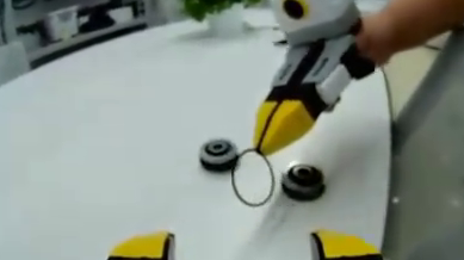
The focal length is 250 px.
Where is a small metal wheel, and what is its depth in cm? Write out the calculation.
Location: (220, 154)
Edges: (199, 156), (237, 156)
Apparent size = 237 - 199 = 38 px
Physical size ≈ 4.1 cm
Distance = focal length * physical size / apparent size = 250 * 4.1 / 38 = 27.0 cm
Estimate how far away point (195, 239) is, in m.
0.20
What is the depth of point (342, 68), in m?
0.20
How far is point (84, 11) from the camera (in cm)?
204.6
